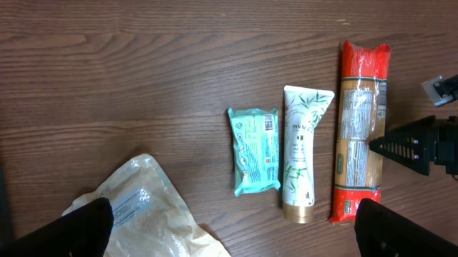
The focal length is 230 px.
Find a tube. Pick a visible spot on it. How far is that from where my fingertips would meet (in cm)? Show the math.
Where the fingertips would meet: pixel (228, 211), depth ≈ 9.5 cm
Tube: pixel (308, 101), depth ≈ 35.9 cm
Ahead = object depth - fingertip depth = 35.9 - 9.5 = 26.4 cm
Right of the fingertips ≈ 12.1 cm
Down from the fingertips ≈ -7.7 cm
Total distance = √(ahead² + right² + down²) = √(26.4² + 12.1² + (-7.7)²) = 30.0 cm
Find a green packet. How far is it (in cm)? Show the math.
Location: (253, 121)
Opposite edges: (252, 109), (259, 191)
Apparent span = √((259 - 252)² + (191 - 109)²) = 82 px
Physical span ≈ 12.4 cm
Depth = focal length × physical span / apparent span = 230 × 12.4 / 82 = 34.8 cm
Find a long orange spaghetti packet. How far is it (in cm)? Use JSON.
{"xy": [365, 61], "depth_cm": 36.9}
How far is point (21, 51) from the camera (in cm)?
30.4
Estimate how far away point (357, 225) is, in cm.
8.8
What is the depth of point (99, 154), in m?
0.328
